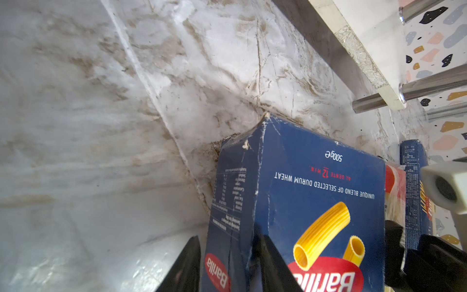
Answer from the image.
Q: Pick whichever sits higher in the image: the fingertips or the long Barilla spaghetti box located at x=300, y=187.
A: the long Barilla spaghetti box located at x=300, y=187
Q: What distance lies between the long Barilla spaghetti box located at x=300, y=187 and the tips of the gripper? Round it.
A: approximately 0.06 metres
